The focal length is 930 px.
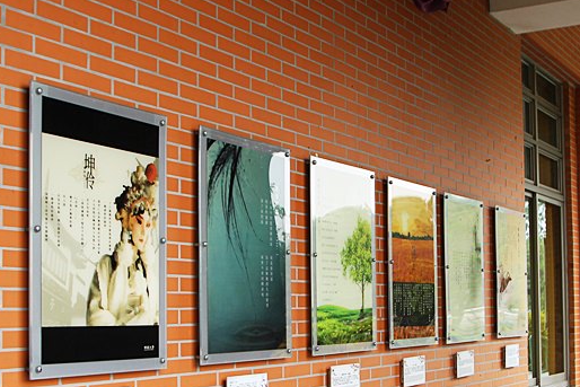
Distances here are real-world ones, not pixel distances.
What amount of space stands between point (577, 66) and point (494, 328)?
3372 mm

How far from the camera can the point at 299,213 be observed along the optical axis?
13.9 feet

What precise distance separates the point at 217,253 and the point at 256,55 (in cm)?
90

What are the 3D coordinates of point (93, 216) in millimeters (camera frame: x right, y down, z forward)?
(-640, 74, 3040)

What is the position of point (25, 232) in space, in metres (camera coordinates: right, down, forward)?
(-0.79, 0.12, 2.80)

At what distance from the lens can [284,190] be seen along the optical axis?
412 centimetres

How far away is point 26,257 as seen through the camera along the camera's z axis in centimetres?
279

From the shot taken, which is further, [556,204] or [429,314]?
[556,204]

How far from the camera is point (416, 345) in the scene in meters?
5.17

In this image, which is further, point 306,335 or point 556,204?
point 556,204

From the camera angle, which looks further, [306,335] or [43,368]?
[306,335]

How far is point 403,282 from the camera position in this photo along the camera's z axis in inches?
200

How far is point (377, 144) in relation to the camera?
498 centimetres

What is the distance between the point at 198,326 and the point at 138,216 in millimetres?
531

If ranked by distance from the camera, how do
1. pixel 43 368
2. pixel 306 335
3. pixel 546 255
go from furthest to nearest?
pixel 546 255 > pixel 306 335 > pixel 43 368

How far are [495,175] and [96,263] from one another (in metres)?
4.12

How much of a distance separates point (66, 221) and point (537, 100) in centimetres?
619

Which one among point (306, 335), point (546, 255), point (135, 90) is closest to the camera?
point (135, 90)

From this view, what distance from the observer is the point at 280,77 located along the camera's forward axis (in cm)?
415

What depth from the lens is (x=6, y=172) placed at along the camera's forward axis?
2.75 meters

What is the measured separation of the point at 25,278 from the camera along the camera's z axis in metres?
2.78

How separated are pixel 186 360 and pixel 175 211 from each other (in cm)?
56

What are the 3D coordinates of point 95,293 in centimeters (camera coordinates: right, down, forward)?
(-64, 33, 303)
